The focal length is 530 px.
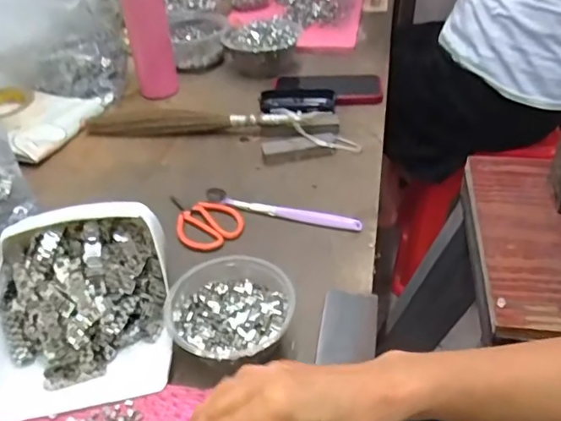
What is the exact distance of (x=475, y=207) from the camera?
0.637 meters

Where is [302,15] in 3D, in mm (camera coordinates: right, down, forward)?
(46, -399, 1085)

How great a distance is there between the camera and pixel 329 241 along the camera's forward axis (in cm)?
55.3

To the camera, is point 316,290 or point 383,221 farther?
point 383,221

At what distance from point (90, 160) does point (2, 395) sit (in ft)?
1.214

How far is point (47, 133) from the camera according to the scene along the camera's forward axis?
72.9 cm

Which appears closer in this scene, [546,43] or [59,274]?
[59,274]

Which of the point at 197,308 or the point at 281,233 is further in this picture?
the point at 281,233

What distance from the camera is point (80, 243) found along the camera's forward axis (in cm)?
47.5

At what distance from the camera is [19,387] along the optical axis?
419 mm

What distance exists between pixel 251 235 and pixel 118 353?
7.30 inches

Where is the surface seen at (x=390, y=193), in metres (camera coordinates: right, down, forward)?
(0.271, -0.042, 1.301)

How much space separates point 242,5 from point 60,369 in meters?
0.880

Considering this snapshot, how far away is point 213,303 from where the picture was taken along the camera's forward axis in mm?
458

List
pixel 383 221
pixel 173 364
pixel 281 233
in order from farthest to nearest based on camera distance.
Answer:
pixel 383 221 > pixel 281 233 > pixel 173 364

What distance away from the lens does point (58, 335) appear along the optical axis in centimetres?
43.7

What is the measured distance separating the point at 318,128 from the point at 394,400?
44.2cm

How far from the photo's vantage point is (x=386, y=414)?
322mm

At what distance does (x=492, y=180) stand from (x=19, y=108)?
668 millimetres

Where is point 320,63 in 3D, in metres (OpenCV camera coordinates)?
(0.068, -0.248, 0.897)

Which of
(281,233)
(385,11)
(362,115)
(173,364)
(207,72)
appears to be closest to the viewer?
(173,364)

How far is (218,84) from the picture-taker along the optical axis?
33.98 inches

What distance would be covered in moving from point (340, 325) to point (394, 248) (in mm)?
989
